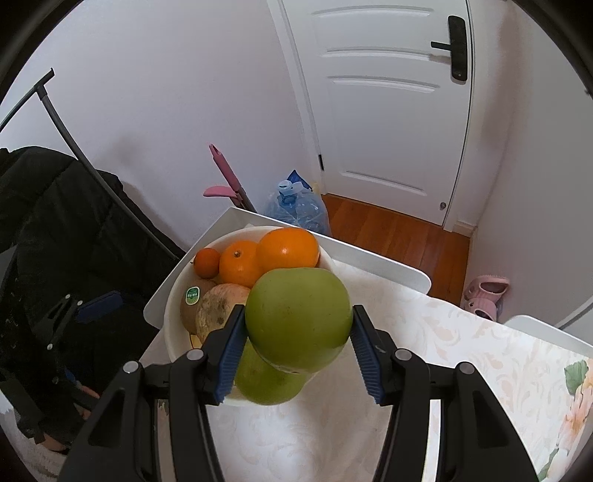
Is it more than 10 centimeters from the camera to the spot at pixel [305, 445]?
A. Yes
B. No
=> A. Yes
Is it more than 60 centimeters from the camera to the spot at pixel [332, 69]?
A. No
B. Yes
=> B. Yes
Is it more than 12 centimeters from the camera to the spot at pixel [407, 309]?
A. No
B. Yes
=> B. Yes
